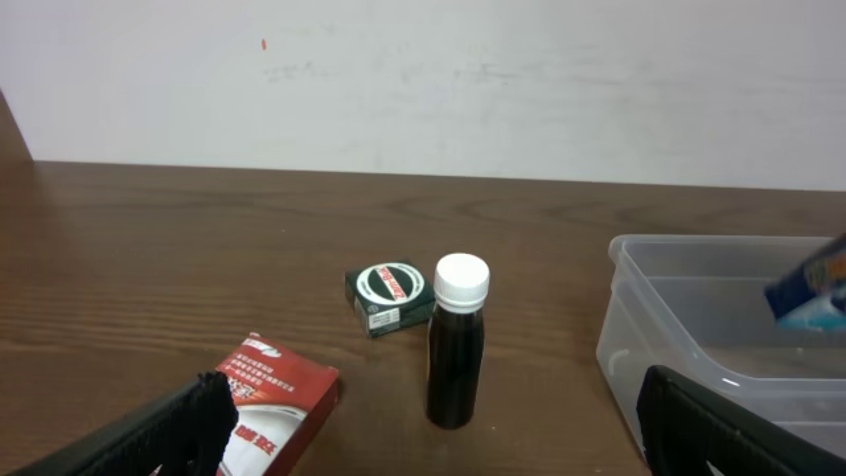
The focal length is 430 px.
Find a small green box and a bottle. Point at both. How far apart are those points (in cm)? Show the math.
Small green box: pixel (389, 290), depth ≈ 35.1 cm
Bottle: pixel (463, 275), depth ≈ 23.0 cm
Gap across the image ≈ 5.4 cm
Depth gap = 35.1 − 23.0 = 12.1 cm
Distance = √(gap across the image² + depth gap²) = √(5.4² + 12.1²) = 13.3 cm
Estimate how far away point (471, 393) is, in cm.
26.2
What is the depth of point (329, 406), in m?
0.273
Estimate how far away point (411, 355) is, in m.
0.329
